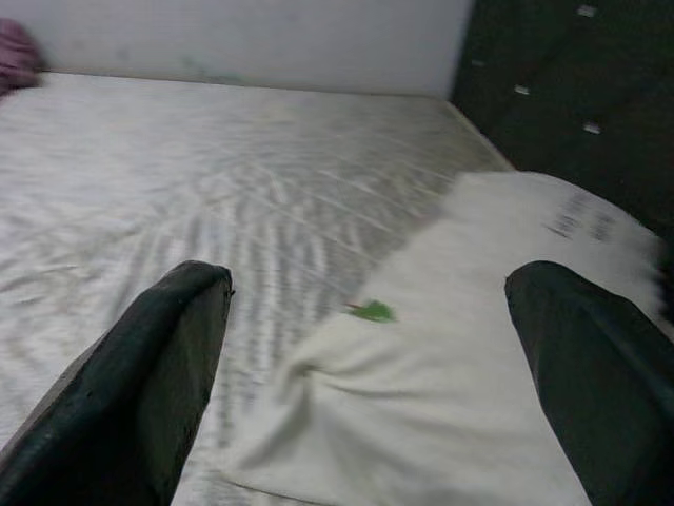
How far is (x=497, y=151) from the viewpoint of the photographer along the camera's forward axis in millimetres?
1093

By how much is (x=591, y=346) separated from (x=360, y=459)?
345 millimetres

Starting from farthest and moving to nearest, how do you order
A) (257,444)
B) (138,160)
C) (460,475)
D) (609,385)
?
(138,160)
(257,444)
(460,475)
(609,385)

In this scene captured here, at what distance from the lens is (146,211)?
2.437 feet

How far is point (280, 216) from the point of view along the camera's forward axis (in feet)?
2.522

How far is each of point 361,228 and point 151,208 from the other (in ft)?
1.222

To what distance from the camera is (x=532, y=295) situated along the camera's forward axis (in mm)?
95

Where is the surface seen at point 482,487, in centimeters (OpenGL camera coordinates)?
(10.7, -17.5, -31.5)

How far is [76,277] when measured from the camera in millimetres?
600

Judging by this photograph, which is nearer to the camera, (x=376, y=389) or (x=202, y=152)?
(x=376, y=389)

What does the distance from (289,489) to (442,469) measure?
0.149 metres

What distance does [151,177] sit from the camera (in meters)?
0.836

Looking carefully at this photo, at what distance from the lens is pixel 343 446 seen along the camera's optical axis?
0.382m

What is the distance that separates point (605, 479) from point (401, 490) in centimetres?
32.6

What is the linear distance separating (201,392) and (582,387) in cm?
7.2

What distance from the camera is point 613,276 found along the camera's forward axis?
0.458 m

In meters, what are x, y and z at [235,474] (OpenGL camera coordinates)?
(-0.094, -0.209, -0.398)

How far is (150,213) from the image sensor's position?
2.429 feet

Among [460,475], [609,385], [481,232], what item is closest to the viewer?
[609,385]

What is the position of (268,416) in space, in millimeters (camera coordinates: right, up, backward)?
(-65, -158, -407)

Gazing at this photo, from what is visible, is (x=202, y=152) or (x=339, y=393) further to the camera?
(x=202, y=152)

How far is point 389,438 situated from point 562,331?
0.305 m
